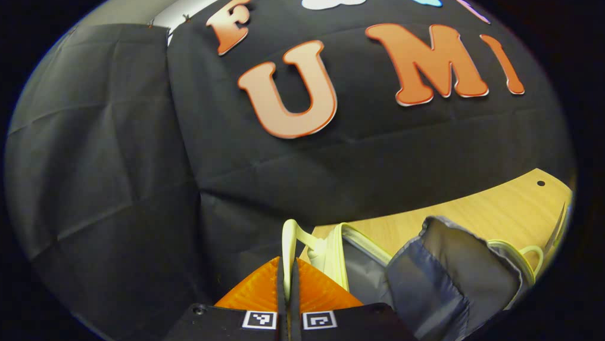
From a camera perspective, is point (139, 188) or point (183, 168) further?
point (183, 168)

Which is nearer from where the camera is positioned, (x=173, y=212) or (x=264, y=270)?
(x=264, y=270)

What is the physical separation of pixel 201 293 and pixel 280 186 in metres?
0.612

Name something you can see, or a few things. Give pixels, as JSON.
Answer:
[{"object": "suitcase lid", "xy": [446, 267]}]

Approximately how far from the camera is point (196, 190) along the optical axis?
2.278 feet

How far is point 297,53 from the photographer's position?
19.14 inches

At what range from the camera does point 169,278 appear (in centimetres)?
43.8

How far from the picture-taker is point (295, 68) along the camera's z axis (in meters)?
0.513

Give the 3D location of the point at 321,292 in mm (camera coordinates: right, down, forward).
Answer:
(12, 76, 85)

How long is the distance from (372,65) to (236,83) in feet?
1.460

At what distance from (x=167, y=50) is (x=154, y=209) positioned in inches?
31.35

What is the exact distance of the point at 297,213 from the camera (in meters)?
0.678

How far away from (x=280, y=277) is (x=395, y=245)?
52.4 centimetres

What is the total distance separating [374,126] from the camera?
1.747 ft

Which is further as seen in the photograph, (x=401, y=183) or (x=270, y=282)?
(x=401, y=183)

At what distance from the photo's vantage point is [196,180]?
69.7 centimetres

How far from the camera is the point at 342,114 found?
53.8 centimetres

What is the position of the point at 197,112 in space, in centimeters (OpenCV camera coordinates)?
(-39.0, -25.1, 61.3)
